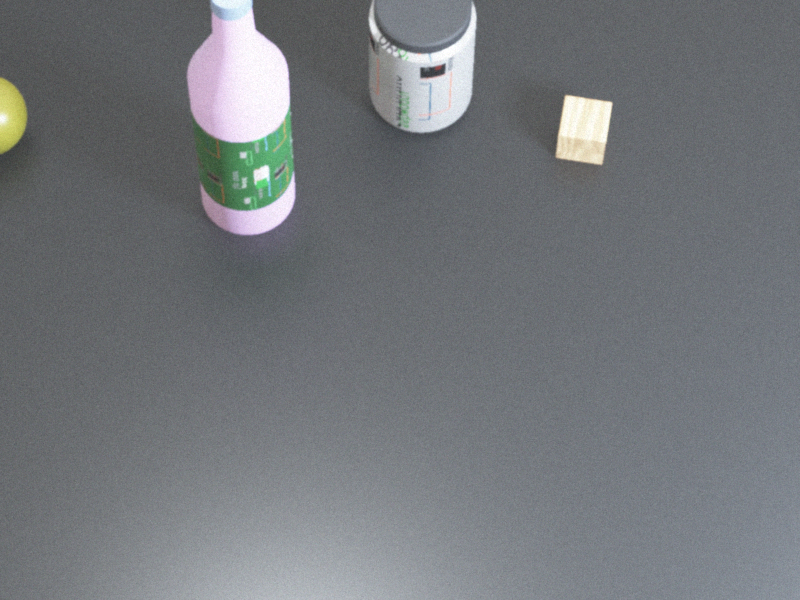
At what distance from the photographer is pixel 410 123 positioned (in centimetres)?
219.7

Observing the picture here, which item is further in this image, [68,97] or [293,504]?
[68,97]

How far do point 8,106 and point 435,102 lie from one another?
1.130 feet

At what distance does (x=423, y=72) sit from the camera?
212.4cm

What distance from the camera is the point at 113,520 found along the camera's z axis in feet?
6.754

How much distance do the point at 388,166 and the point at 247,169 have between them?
0.166 m

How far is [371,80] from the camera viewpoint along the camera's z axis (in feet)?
7.201

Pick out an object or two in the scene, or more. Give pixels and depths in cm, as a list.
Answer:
- bottle (241, 123): 201.2 cm

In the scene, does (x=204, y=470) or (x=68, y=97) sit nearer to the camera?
(x=204, y=470)

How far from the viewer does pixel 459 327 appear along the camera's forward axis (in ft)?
7.004

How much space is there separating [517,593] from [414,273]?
0.932 feet

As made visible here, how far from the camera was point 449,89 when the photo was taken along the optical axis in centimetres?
215.9

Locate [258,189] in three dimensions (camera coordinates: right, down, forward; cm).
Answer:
(-11.1, -8.7, 210.7)

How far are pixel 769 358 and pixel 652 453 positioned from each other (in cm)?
12.7

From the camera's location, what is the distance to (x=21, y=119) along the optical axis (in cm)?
216.9

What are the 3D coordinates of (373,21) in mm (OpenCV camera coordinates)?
(-21, -221, 2124)

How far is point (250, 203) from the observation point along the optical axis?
212.4cm
